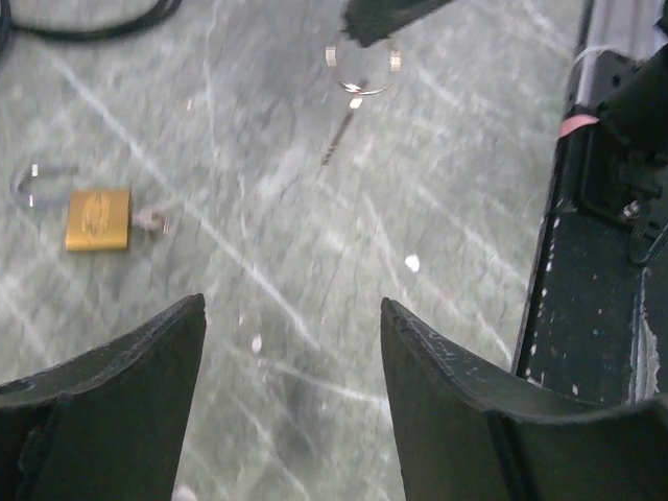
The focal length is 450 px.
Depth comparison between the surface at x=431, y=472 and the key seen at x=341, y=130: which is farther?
The key seen at x=341, y=130.
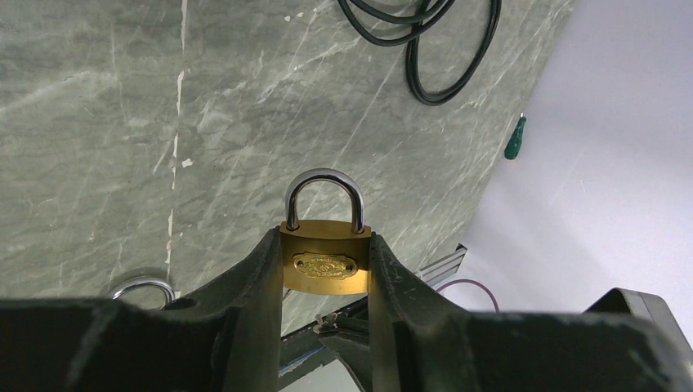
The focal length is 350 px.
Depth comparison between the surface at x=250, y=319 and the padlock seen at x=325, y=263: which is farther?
The padlock seen at x=325, y=263.
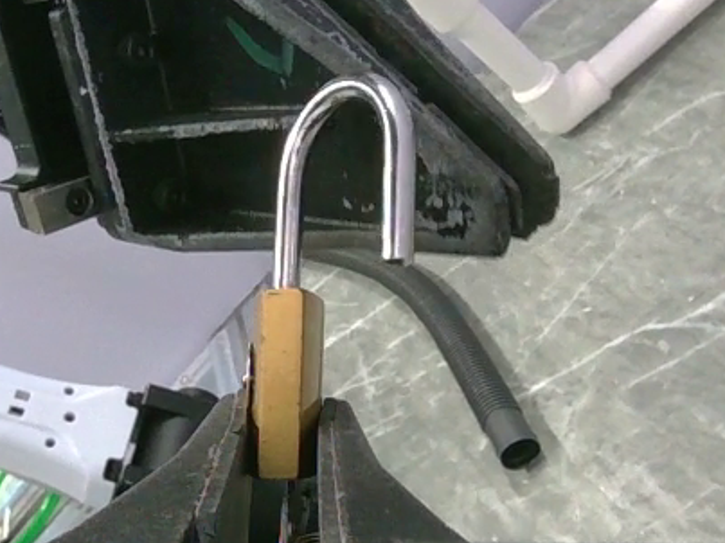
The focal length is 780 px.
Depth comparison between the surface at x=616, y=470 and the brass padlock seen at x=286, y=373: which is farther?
The surface at x=616, y=470.
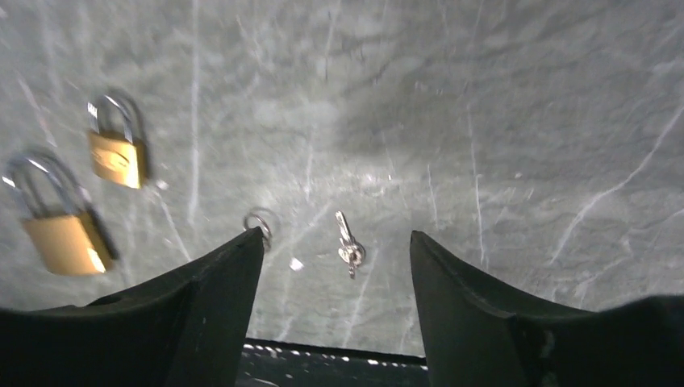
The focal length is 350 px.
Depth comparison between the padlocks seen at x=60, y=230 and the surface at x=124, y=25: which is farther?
The padlocks seen at x=60, y=230.
